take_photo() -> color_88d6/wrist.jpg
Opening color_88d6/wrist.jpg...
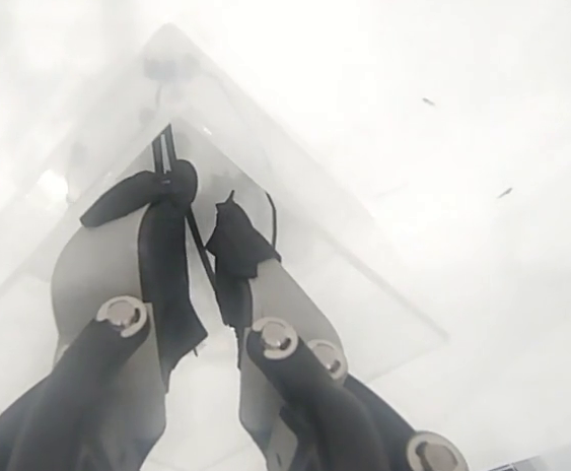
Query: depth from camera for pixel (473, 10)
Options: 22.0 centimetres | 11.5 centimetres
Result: 11.5 centimetres
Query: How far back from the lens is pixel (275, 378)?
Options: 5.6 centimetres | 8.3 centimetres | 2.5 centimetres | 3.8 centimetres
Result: 8.3 centimetres
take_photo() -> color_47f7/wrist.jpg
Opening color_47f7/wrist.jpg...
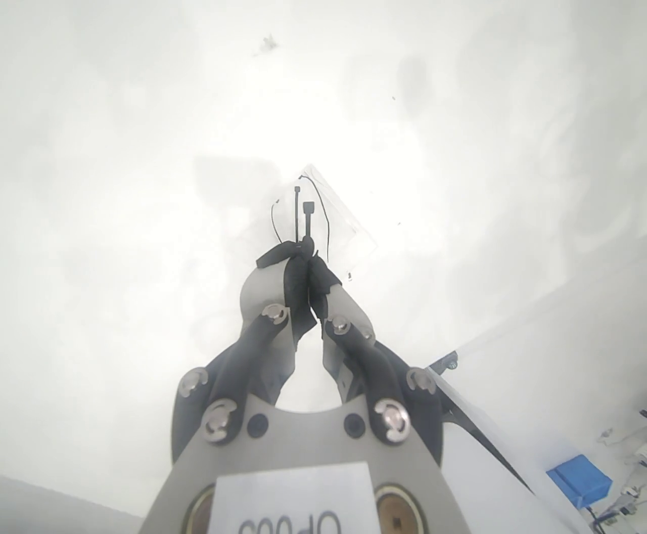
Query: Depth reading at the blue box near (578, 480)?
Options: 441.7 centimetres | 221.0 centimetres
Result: 221.0 centimetres
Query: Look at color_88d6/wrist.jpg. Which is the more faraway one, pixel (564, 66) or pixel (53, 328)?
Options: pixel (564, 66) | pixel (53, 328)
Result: pixel (53, 328)
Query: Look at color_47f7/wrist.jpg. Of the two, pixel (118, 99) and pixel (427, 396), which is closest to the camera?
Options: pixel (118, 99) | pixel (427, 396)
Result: pixel (427, 396)
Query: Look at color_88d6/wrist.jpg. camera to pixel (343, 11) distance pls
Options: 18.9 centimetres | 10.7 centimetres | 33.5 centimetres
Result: 10.7 centimetres
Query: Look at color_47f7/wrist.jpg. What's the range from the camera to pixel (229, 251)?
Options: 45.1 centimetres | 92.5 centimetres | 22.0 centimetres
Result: 22.0 centimetres
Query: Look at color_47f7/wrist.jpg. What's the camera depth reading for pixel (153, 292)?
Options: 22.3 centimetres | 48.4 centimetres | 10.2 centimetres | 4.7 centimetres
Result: 22.3 centimetres
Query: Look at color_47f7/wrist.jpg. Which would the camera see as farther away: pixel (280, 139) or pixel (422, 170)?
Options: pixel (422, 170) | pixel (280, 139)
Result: pixel (422, 170)
